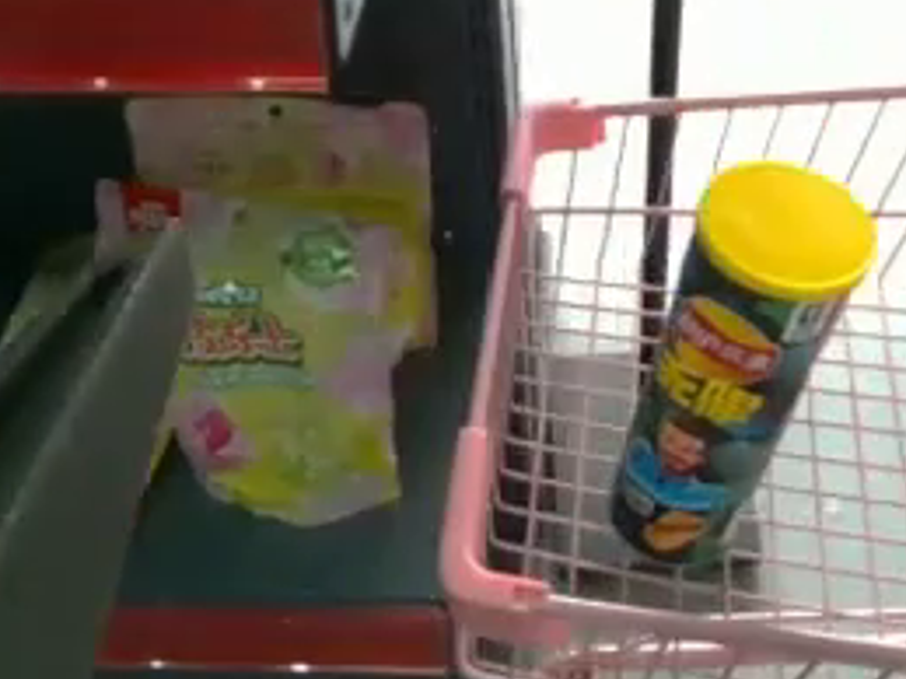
estimated width of the yellow lid (millimeters) = 66
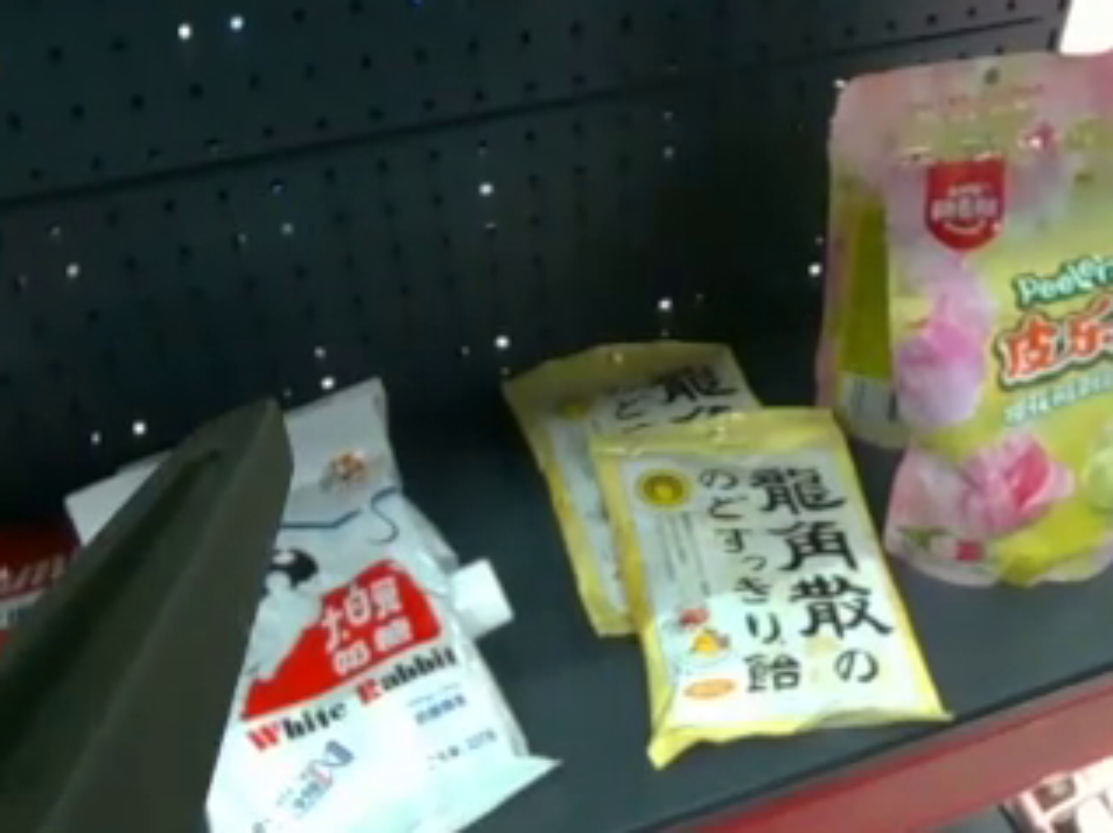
estimated width of the yellow bag at x=768, y=603 (millimeters) = 123
